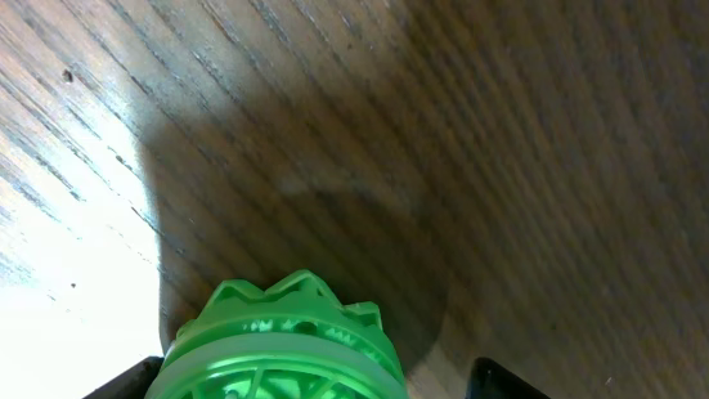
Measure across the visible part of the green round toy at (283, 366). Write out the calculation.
Real span ~ 4.3 cm
Edges: (162, 366), (399, 366)
Span in pixels = 399 - 162 = 237 px
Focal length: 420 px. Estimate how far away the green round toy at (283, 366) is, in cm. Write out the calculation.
Depth = focal length * real span / span in pixels = 420 * 4.3 / 237 = 7.6 cm
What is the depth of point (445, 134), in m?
0.074
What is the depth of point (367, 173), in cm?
7.8
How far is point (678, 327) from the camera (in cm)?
9.3
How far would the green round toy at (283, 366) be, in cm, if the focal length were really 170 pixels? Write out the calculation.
Depth = focal length * real span / span in pixels = 170 * 4.3 / 237 = 3.1 cm
